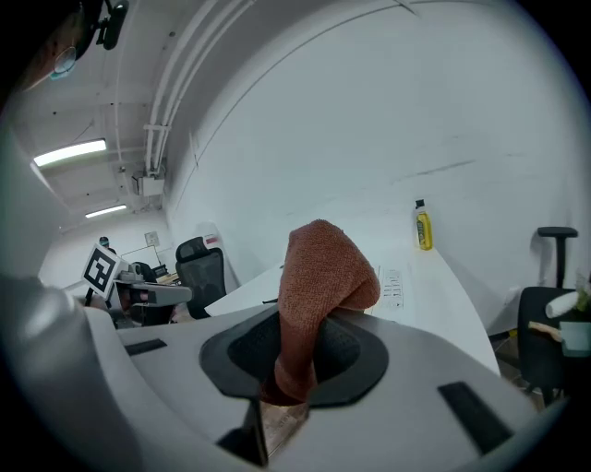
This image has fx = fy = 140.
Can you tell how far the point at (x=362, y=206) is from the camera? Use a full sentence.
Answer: From the viewpoint of this photo, the point at (x=362, y=206) is 24.8 in away.
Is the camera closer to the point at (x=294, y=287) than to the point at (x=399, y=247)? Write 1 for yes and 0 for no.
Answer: 1
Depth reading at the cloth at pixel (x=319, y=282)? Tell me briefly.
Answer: The depth of the cloth at pixel (x=319, y=282) is 3.3 in.
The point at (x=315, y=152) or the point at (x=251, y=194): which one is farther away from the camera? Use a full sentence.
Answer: Of the point at (x=315, y=152) and the point at (x=251, y=194), the one with the larger depth is the point at (x=251, y=194).
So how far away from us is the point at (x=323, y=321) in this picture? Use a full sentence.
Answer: In this image, the depth of the point at (x=323, y=321) is roughly 3.0 in.
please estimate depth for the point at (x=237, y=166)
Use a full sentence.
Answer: The distance from the camera to the point at (x=237, y=166) is 41.7 in.
